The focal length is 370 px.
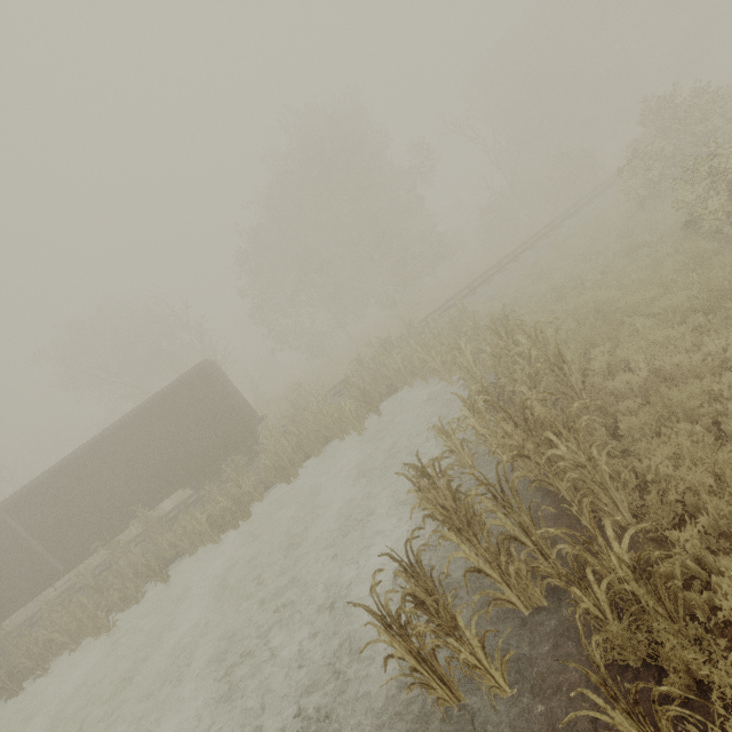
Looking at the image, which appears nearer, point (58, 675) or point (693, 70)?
point (58, 675)

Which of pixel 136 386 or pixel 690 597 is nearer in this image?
pixel 690 597

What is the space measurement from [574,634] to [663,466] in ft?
7.67

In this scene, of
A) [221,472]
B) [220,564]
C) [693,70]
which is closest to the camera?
[220,564]

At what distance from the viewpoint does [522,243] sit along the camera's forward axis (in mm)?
20828

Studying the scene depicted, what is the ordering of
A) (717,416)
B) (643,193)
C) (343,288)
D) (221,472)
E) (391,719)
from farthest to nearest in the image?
1. (343,288)
2. (221,472)
3. (643,193)
4. (717,416)
5. (391,719)

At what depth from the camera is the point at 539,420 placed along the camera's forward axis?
5367 mm

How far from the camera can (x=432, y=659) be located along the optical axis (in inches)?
161

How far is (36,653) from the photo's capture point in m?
12.4

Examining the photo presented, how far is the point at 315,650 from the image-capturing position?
253 inches

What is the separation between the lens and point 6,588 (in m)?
14.5

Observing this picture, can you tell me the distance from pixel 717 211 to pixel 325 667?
1268cm

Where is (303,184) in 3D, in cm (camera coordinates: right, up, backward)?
(-410, 1193, -2408)

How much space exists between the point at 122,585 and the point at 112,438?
18.0 ft

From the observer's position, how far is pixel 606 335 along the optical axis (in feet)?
26.6

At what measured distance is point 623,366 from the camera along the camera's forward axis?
713 centimetres

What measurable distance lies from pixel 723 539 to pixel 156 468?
17191mm

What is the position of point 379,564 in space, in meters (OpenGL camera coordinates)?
(0.26, -3.92, -7.22)

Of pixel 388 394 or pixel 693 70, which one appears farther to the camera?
pixel 693 70

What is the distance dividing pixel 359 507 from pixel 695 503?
6.93 metres

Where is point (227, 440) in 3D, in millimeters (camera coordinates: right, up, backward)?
(-6042, -3257, -15914)

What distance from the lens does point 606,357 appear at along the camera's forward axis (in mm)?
7316

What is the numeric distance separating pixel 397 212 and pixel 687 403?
1011 inches
